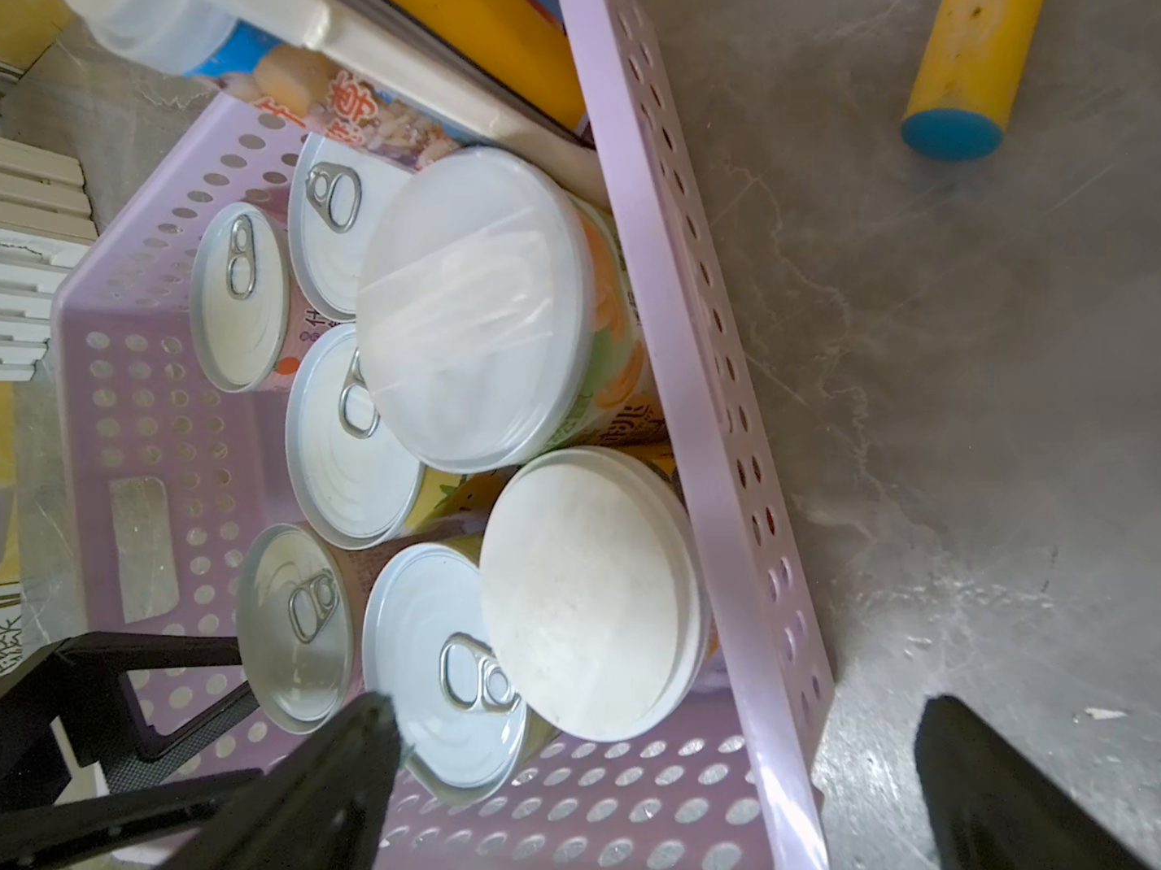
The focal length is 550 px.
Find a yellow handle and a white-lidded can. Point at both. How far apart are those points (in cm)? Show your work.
Yellow handle: at (973, 30), depth: about 14.4 cm
White-lidded can: at (583, 597), depth: about 13.6 cm
Gap across the image: about 17.0 cm
Depth gap = 14.4 - 13.6 = 0.8 cm
Straight-line distance = sqrt(gap across the image^2 + depth gap^2) = sqrt(17.0^2 + 0.8^2) = 17.0 cm
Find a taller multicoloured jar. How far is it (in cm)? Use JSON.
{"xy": [321, 99], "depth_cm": 12.0}
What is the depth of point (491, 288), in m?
0.134
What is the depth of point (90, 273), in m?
0.275
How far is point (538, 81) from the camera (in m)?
0.142
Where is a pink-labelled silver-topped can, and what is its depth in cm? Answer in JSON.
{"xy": [297, 630], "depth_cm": 22.3}
